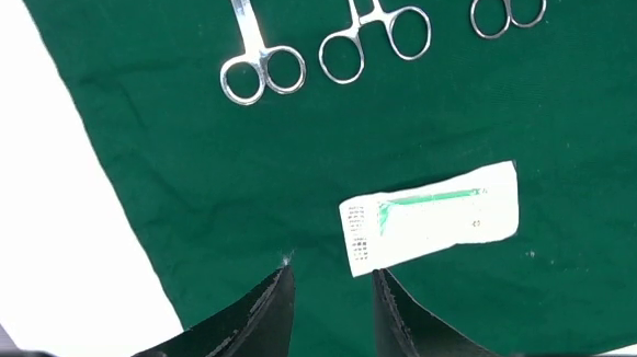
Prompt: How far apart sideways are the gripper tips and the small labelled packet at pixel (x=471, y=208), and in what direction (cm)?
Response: 9.2 centimeters right.

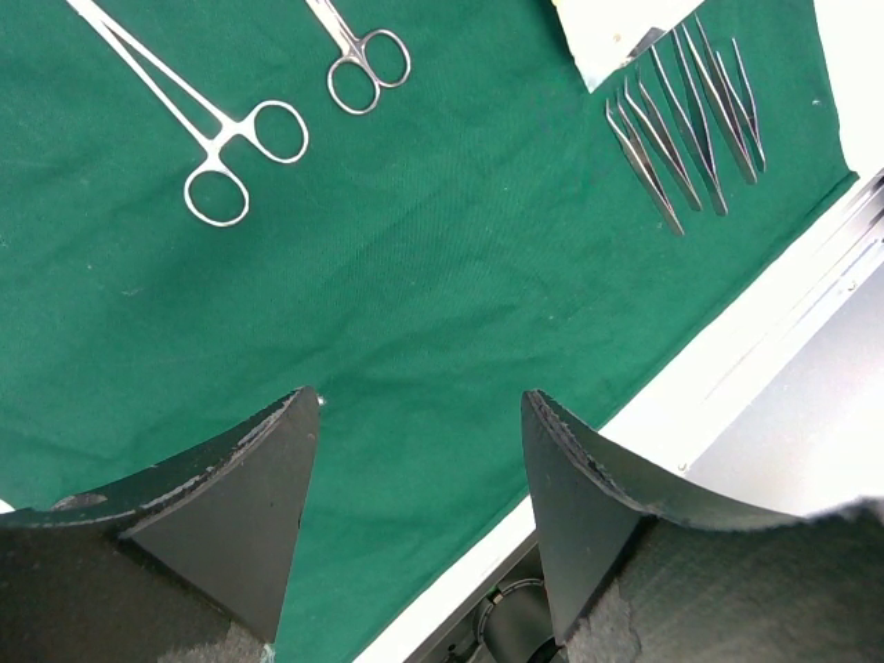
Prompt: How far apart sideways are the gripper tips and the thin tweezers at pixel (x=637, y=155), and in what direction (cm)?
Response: 13.4 centimeters right.

